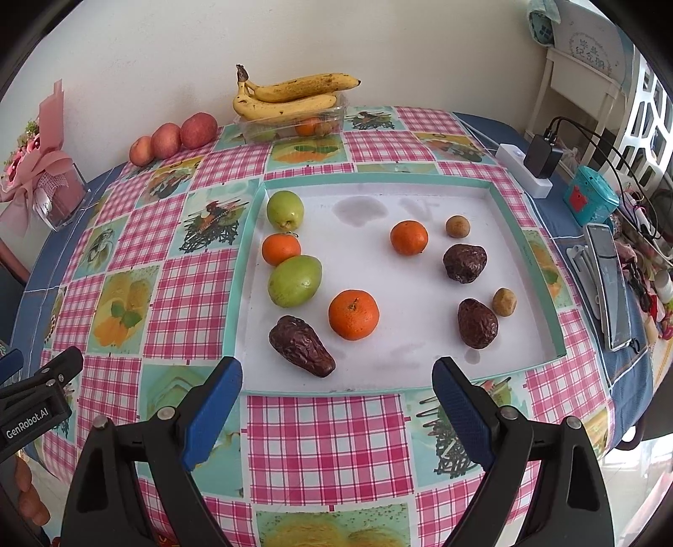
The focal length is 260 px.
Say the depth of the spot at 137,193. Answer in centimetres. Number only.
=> 34
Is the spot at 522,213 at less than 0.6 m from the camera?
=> yep
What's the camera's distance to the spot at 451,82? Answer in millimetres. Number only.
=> 387
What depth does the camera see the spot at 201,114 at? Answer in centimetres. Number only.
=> 37
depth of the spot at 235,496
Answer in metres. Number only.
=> 0.14
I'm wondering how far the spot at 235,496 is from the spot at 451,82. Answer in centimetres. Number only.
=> 74
